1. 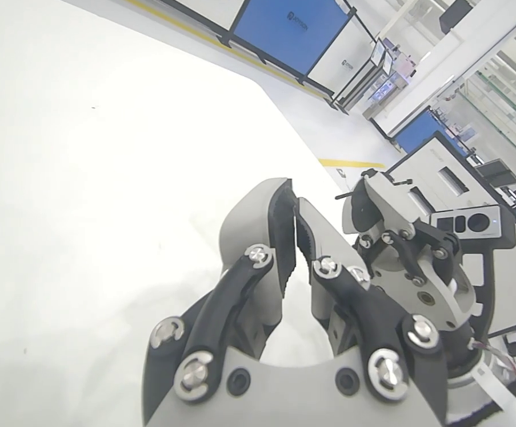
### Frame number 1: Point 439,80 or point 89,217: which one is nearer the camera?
Point 89,217.

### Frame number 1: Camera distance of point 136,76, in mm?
367 millimeters.

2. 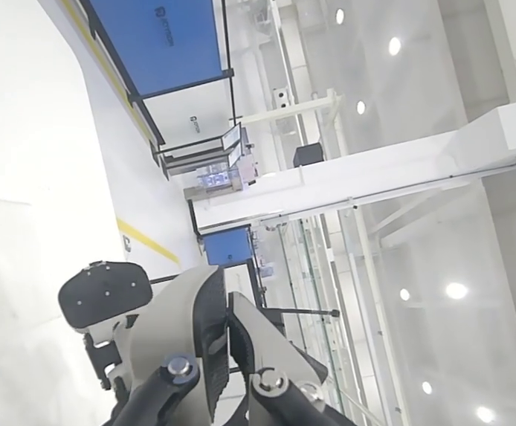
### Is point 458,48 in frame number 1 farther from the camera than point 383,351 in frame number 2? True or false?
False.

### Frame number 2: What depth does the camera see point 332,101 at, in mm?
5094 millimeters.

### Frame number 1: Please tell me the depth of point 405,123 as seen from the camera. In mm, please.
3418 millimeters.

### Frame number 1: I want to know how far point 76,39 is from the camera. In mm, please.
335 millimeters.

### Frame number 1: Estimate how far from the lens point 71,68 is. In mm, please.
306 millimeters.

